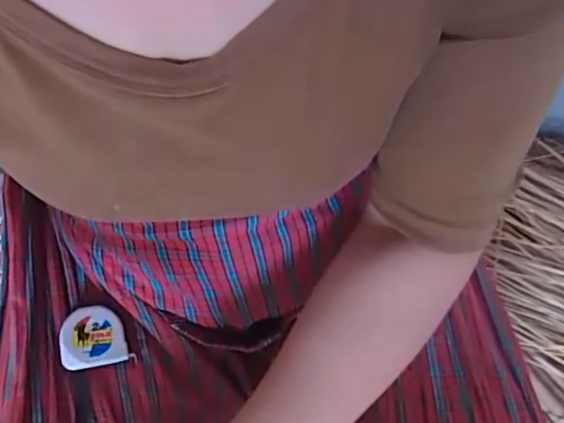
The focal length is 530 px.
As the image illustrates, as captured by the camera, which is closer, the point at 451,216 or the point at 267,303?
the point at 451,216

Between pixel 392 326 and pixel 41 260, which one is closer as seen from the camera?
pixel 392 326

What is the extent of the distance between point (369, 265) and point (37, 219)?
0.30 m

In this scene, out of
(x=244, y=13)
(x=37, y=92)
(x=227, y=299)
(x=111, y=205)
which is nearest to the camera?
(x=244, y=13)

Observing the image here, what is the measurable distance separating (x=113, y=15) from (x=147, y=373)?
33.7 centimetres

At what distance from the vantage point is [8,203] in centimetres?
44.6

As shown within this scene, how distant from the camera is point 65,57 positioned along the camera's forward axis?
22.1 cm

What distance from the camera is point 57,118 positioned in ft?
0.79

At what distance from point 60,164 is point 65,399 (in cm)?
25.4

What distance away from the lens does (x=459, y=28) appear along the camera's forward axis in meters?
0.24

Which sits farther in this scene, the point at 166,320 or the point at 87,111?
the point at 166,320

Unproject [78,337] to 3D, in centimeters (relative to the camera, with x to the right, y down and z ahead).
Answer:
(-17.0, 10.6, 43.1)

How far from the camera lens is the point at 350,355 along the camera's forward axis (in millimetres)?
335

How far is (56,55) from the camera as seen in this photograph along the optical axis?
22.0 centimetres

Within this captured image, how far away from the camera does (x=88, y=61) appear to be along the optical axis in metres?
0.22

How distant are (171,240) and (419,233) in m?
0.18

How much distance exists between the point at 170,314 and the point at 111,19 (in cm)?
29.9

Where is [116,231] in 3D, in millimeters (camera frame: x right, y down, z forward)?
(-125, 15, 392)

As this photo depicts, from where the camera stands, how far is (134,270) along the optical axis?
0.43 meters

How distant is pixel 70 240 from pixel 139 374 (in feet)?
0.43

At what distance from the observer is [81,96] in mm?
234

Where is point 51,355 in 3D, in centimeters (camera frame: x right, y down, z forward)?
(-19.5, 12.2, 43.5)

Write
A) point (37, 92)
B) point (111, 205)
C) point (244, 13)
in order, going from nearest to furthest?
1. point (244, 13)
2. point (37, 92)
3. point (111, 205)
